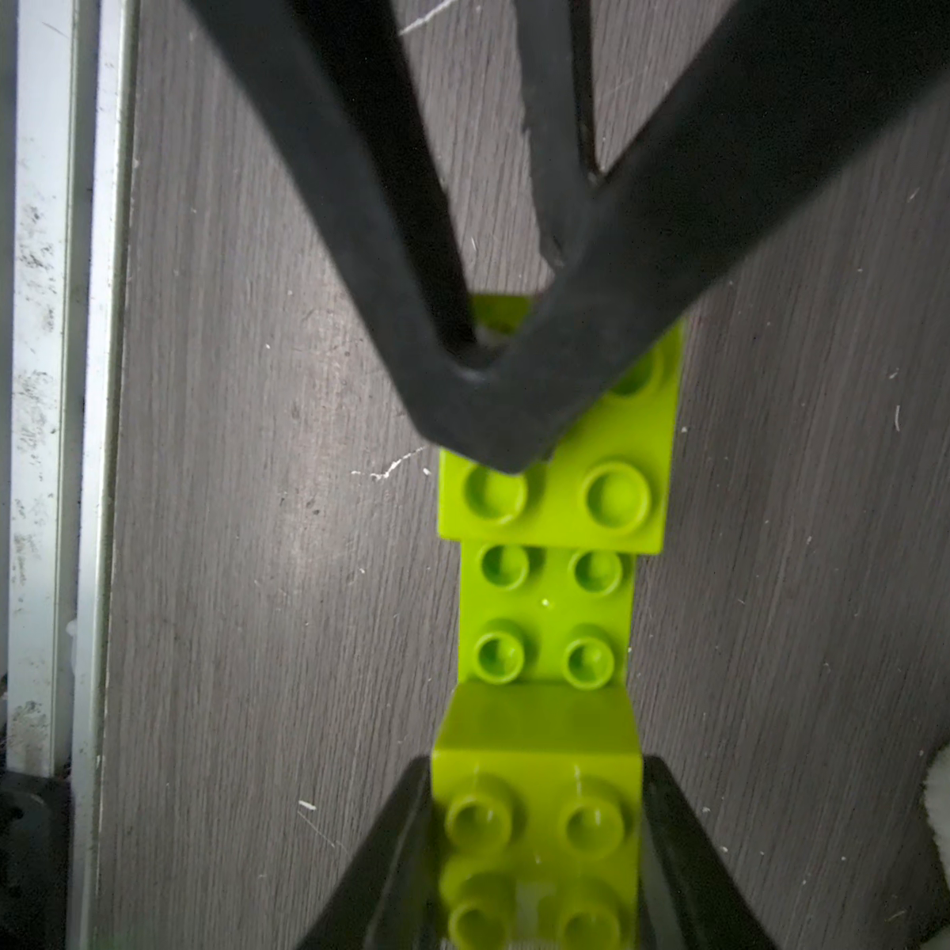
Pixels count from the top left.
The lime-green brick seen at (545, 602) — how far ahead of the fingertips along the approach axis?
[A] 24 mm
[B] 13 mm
[B] 13 mm
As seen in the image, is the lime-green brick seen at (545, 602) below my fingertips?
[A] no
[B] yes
[A] no
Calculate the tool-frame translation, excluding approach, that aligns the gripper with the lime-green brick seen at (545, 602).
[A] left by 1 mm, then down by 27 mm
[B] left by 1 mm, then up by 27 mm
[B] left by 1 mm, then up by 27 mm
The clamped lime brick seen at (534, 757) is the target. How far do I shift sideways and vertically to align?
Left by 2 mm, then up by 18 mm
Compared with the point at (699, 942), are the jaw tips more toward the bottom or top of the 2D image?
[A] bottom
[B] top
[B] top
